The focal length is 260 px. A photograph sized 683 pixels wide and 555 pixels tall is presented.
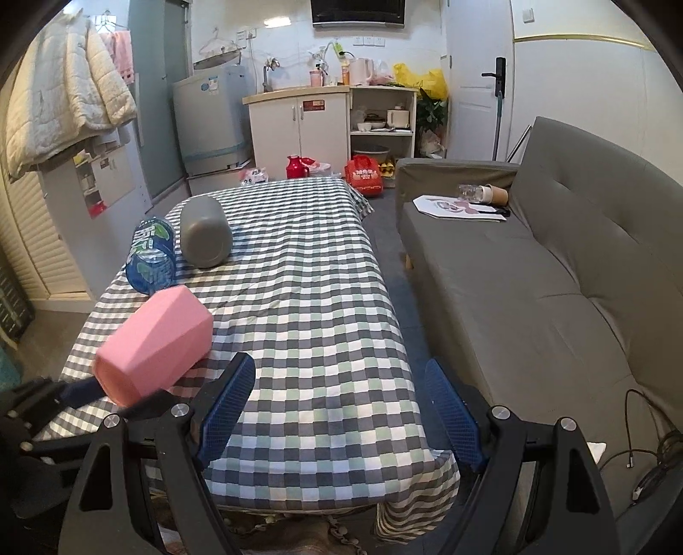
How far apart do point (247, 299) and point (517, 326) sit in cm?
52.8

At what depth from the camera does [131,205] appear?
1.124 metres

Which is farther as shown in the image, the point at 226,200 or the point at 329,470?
the point at 226,200

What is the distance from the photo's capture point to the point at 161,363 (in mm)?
142

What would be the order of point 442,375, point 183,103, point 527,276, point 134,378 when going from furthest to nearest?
point 183,103, point 527,276, point 134,378, point 442,375

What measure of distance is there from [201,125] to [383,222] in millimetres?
1488

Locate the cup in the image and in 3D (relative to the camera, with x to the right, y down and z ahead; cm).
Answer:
[153,346], at (-12.4, 3.9, 13.9)

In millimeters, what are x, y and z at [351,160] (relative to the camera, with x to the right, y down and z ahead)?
(74, -908, 1737)

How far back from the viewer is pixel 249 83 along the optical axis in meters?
1.568

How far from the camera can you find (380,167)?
181.4 cm

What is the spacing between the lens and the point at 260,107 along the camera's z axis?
1.492m

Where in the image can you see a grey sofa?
[555,277]

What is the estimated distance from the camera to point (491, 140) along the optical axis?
1.174 m

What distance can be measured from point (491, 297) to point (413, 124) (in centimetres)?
170.0

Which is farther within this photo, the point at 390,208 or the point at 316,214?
the point at 390,208

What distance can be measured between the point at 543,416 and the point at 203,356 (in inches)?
20.48

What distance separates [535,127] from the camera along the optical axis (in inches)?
27.35

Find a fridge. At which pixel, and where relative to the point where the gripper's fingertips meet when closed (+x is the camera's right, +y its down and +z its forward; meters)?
(213, 124), offset (-0.914, -1.199, 1.324)

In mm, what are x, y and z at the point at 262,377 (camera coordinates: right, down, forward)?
(-62, 71, 192)

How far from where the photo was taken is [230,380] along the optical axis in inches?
3.48
